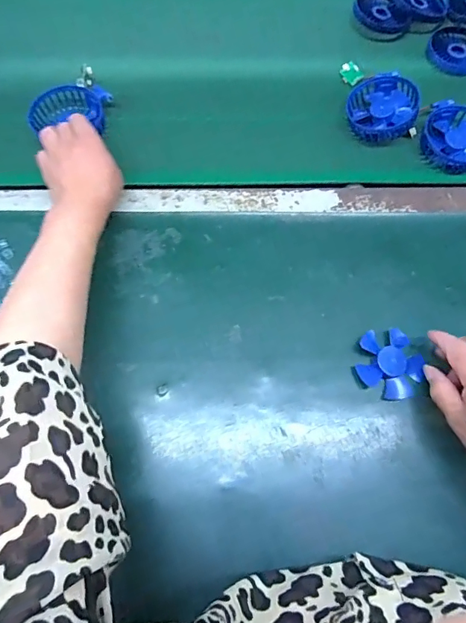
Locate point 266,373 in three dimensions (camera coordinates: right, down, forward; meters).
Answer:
(0.035, 0.063, 0.455)

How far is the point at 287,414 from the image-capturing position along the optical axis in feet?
1.448

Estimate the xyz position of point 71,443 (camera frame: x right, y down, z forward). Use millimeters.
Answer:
(-104, 85, 292)

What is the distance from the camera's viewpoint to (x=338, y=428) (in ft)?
1.436

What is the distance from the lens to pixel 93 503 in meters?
0.272

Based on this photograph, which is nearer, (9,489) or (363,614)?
(9,489)

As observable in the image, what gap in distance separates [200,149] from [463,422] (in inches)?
20.01

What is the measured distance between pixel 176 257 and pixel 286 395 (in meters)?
0.192

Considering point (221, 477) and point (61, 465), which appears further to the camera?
point (221, 477)

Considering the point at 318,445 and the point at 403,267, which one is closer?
the point at 318,445

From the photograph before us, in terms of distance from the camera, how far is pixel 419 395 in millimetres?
444

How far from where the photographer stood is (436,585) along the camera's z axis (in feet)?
1.020

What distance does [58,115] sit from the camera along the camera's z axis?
55.2 centimetres

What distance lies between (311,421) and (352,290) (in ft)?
0.493

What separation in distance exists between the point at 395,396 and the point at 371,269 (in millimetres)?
144

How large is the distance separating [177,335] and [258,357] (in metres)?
0.088

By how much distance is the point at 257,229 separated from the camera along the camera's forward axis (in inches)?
19.85

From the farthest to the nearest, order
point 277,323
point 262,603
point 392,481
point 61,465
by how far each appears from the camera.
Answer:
point 277,323 > point 392,481 > point 262,603 > point 61,465

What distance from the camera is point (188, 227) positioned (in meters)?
0.506

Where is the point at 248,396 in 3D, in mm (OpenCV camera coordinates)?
(16, 85, 446)

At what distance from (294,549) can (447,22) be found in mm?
736

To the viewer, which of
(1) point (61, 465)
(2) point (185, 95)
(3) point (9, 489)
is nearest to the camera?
(3) point (9, 489)

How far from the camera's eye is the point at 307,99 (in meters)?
0.624
